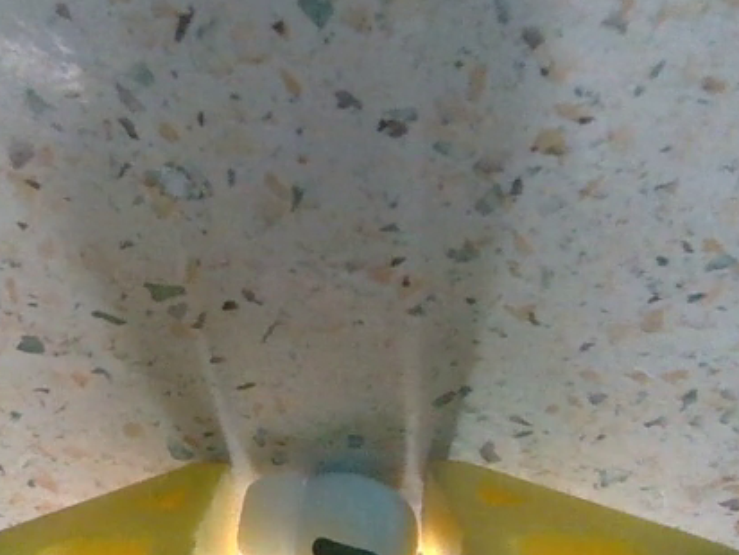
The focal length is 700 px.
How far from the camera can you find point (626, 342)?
0.08 metres

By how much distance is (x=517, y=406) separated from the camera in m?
0.09

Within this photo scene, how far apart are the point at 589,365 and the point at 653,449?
18 mm

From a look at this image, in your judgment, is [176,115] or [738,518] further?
[738,518]

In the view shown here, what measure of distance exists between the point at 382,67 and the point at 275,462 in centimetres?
5.3

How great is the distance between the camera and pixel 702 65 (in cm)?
6.2

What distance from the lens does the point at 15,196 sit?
65 millimetres

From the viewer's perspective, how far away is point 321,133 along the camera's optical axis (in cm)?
6.3

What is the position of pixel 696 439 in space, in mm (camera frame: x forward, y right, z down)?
(91, 40, 20)

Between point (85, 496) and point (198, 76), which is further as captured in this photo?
point (85, 496)

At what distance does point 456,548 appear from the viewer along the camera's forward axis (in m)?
0.07

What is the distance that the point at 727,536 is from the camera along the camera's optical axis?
4.08 inches

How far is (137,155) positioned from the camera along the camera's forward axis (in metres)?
0.06

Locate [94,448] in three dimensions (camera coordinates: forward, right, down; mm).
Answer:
(87, -35, 21)

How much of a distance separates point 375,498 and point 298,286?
3.1 centimetres

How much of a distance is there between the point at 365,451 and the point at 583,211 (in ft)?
0.13

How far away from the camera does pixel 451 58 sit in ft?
0.20

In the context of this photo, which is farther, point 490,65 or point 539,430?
point 539,430

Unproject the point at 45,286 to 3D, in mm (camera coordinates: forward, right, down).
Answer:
(72, -34, 1)

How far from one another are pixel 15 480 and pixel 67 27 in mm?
62

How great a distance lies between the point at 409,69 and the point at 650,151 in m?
0.02
